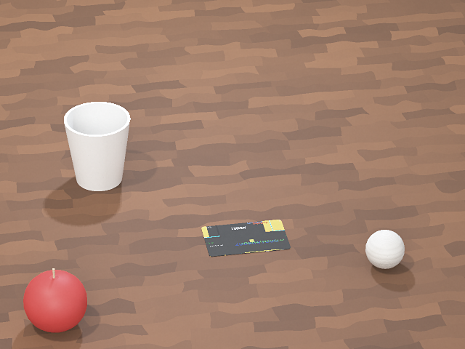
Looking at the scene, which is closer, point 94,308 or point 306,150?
point 94,308

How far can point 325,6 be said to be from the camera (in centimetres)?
228.5

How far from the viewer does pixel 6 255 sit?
1.821m

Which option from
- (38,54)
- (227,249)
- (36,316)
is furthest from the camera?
(38,54)

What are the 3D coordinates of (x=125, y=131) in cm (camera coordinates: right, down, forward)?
(-11.5, -4.5, 189.2)

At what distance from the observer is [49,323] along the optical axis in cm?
168.7

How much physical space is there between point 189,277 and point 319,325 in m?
0.150

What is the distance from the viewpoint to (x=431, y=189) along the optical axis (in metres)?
1.932

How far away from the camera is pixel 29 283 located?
1.706 meters

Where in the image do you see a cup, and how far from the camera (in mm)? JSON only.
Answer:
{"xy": [97, 143], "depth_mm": 1878}

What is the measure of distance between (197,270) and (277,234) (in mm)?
105

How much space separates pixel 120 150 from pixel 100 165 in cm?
2.6

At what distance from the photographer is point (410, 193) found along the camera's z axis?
1.925 m

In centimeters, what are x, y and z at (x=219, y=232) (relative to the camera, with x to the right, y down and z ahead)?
(-1.4, 6.1, 185.8)

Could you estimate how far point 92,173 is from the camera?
6.252 feet

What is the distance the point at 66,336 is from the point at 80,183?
261mm

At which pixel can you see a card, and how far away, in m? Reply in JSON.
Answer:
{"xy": [245, 238], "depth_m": 1.850}

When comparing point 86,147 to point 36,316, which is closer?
point 36,316

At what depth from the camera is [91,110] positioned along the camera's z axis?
1.931 meters
